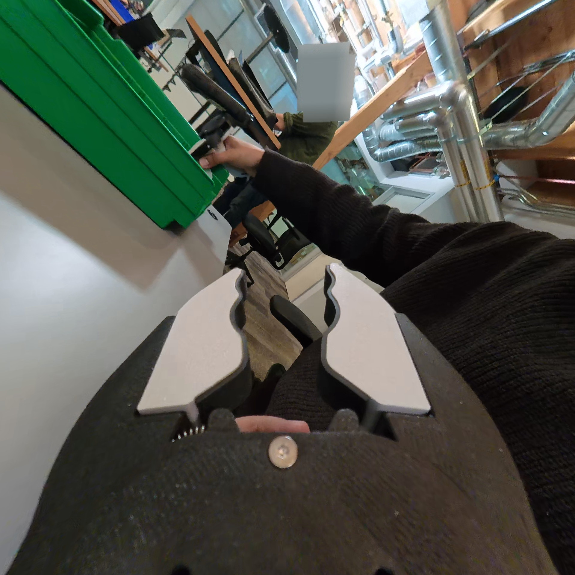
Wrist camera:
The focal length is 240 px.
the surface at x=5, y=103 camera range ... 9.5 in
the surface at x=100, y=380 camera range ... 5.8 in
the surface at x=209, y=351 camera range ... 3.0 in
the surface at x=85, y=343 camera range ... 6.1 in
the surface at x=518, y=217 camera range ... 107.4 in
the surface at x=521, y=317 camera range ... 9.1 in
